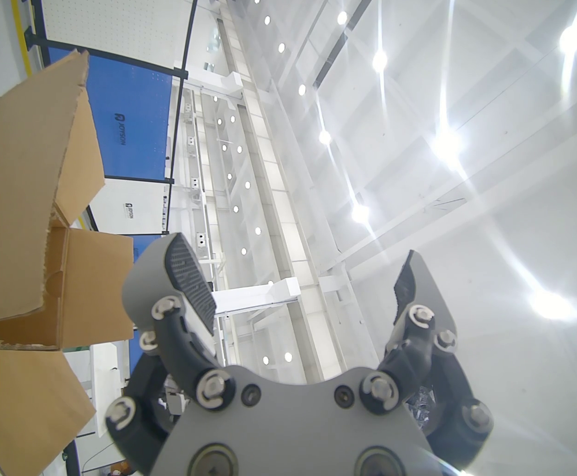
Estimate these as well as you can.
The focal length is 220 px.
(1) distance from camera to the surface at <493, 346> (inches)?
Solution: It's roughly 118.7 inches from the lens.
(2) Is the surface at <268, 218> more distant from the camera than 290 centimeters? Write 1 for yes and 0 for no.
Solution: 1
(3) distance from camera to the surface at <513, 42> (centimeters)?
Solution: Somewhere near 247.0 centimeters.
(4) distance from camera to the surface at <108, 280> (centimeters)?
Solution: Maybe 44.8 centimeters.
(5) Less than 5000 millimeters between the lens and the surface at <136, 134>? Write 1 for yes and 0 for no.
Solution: 1
